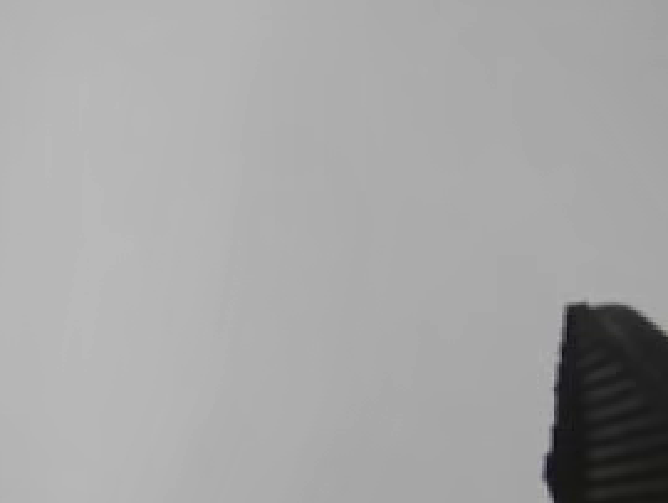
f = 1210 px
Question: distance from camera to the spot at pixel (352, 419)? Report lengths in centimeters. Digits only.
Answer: 37.2

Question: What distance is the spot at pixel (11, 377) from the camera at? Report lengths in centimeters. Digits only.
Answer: 36.4

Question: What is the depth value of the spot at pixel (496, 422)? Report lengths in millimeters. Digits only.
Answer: 378

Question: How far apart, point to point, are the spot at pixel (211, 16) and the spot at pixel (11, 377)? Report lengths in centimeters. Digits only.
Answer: 15.9

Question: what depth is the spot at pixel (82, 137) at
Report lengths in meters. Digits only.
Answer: 0.412

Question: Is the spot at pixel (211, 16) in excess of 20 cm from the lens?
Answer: yes

